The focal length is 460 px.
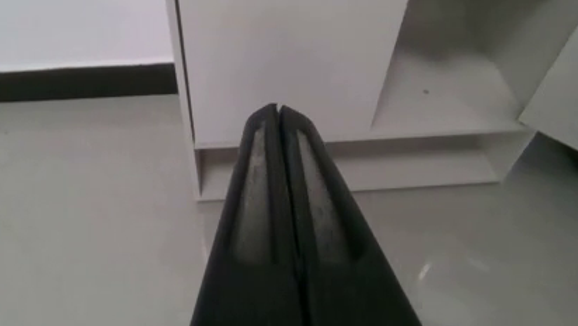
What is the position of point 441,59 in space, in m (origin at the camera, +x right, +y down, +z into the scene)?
(0.261, -0.180, 0.820)

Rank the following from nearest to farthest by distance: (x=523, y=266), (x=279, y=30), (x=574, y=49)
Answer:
(x=279, y=30)
(x=574, y=49)
(x=523, y=266)

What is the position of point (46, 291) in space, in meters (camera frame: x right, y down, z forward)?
(-0.367, 0.195, 0.664)

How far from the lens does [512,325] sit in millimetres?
712

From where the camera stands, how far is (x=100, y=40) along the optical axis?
0.821 metres

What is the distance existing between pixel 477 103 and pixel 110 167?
2.093ft

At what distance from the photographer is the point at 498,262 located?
775mm

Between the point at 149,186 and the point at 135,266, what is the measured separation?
15.1 centimetres

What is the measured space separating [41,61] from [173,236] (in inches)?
17.24

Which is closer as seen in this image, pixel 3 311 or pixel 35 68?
pixel 3 311

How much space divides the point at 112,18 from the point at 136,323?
524 millimetres

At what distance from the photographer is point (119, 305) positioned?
2.180ft

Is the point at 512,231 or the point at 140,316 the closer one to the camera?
the point at 140,316

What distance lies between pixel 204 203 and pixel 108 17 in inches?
14.89

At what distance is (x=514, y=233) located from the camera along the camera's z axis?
2.664ft

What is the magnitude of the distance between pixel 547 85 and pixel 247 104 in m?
0.429

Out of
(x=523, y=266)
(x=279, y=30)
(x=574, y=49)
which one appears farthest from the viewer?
(x=523, y=266)

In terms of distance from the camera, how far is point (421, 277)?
74.5 centimetres

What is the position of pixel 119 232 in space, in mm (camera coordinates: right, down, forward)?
(-281, 115, 735)

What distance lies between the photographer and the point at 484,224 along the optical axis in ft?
2.683

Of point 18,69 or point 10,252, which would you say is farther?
point 18,69

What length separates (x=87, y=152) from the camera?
2.701 ft

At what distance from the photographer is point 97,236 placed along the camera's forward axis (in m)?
0.727
